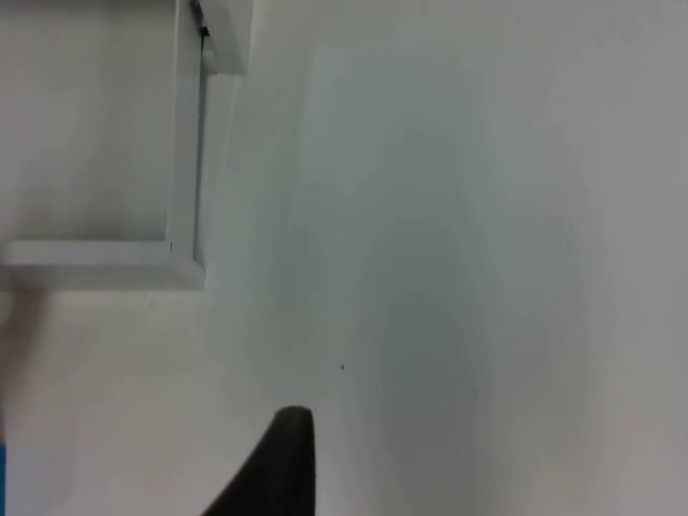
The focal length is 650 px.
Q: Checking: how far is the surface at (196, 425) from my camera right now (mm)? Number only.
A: 356
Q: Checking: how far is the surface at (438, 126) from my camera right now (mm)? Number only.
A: 411
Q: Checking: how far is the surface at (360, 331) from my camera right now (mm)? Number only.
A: 371
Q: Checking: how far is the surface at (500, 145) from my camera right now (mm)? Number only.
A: 407
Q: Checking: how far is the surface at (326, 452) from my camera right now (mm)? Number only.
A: 351
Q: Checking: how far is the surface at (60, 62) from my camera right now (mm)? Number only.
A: 410
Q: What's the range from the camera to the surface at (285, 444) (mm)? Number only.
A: 99
